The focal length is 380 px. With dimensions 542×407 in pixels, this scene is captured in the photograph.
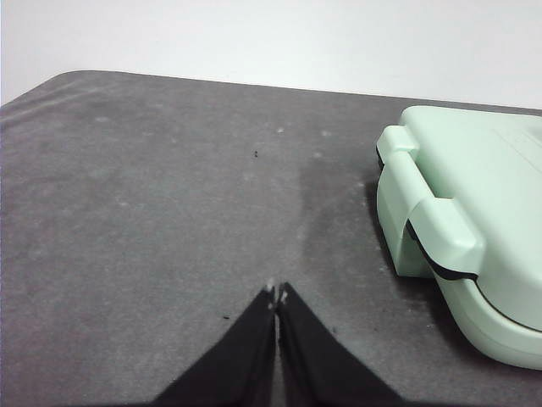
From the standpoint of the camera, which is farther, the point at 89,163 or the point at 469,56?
the point at 469,56

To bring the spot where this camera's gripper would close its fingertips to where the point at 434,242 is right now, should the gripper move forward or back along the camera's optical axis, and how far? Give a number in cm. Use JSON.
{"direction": "forward", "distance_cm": 10.5}

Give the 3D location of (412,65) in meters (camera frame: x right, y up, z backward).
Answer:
(0.232, 0.239, -0.667)

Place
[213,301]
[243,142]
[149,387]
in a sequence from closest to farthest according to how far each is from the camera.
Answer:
1. [149,387]
2. [213,301]
3. [243,142]

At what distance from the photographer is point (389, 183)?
1.019 feet

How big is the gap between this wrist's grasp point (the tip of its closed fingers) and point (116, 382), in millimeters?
146

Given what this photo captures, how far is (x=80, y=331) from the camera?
0.240 meters

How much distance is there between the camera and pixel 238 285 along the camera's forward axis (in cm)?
28.2

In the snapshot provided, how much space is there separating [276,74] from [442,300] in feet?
1.663

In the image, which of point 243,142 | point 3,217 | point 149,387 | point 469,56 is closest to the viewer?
point 149,387

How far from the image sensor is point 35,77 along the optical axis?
0.676 m

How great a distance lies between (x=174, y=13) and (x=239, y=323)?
2.117 ft

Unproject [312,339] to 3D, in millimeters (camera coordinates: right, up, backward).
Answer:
(8, -30, -85)

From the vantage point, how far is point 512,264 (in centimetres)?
19.9

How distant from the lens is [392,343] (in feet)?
0.820

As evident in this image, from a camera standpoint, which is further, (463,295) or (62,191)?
(62,191)

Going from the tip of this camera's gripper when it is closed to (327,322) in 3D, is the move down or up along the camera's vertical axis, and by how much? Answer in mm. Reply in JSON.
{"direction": "down", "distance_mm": 51}

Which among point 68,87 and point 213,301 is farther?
point 68,87

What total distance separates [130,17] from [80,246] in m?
0.472

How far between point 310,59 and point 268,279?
0.485 m

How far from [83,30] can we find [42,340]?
574 millimetres

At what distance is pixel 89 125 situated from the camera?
0.490m

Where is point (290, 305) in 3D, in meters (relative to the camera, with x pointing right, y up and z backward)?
(0.004, -0.027, -0.103)

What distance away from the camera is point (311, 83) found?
0.685 m

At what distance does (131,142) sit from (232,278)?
257mm

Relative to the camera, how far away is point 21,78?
0.676m

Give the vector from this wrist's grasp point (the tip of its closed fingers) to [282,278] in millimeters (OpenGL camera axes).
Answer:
(3, -27, -168)
